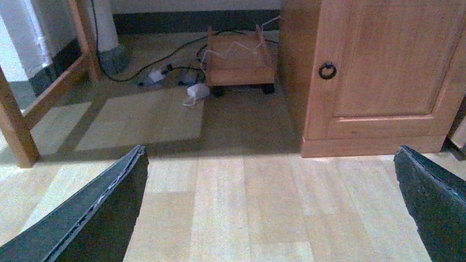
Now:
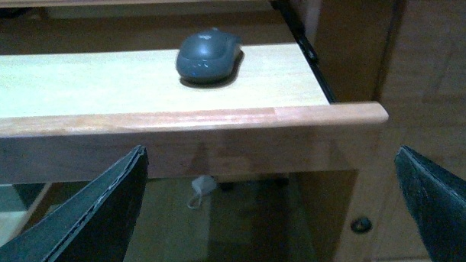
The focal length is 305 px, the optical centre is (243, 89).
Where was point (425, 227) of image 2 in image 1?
on the gripper
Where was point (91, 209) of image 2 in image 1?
on the gripper
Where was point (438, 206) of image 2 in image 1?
on the gripper
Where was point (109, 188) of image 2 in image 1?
on the gripper
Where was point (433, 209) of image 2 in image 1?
on the gripper
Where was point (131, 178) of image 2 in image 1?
on the gripper
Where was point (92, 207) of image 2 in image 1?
on the gripper
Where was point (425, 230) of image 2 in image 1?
on the gripper
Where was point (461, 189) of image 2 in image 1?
on the gripper
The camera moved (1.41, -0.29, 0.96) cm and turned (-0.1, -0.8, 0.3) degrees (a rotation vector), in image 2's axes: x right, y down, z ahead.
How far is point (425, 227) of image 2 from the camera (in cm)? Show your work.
Match in image 1: it moves with the camera, so can't triangulate
Depth by eye ≈ 8.7 cm
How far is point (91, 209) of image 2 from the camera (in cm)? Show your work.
Match in image 1: it moves with the camera, so can't triangulate
Depth by eye ≈ 7.0 cm
